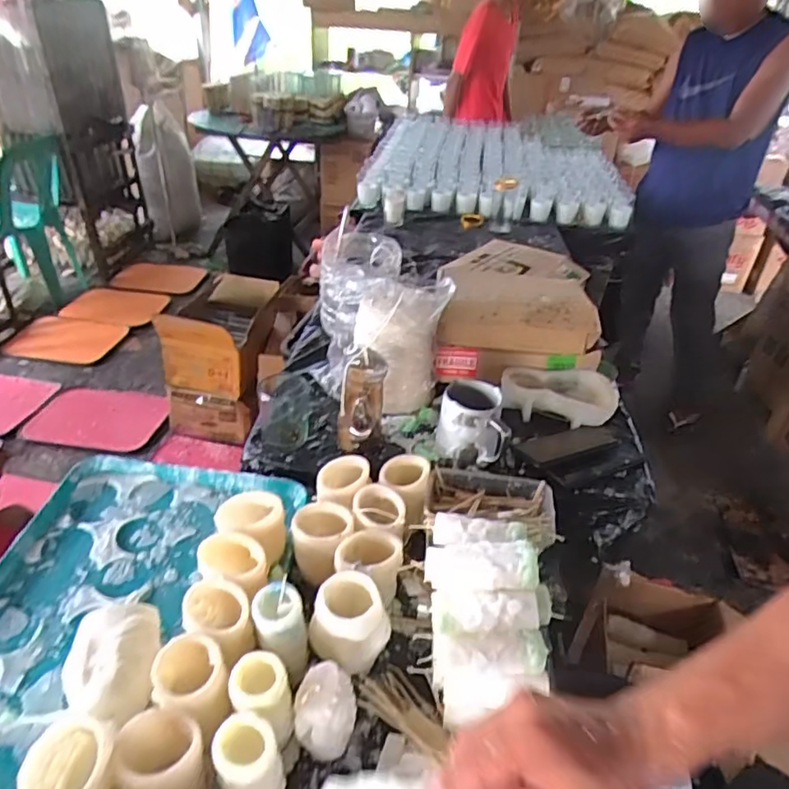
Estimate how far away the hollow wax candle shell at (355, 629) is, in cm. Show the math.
Edge pixels: (349, 570), (349, 675)
Physical span ≈ 11.2 cm
Apparent span = 675 - 570 = 105 px
Focal length ≈ 580 px
Depth = focal length · physical span / apparent span = 580 · 11.2 / 105 = 61.9 cm
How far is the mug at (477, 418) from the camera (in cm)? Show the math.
Edge pixels: (478, 380), (478, 466)
Physical span ≈ 12.5 cm
Apparent span = 466 - 380 = 86 px
Depth = focal length · physical span / apparent span = 580 · 12.5 / 86 = 84.3 cm
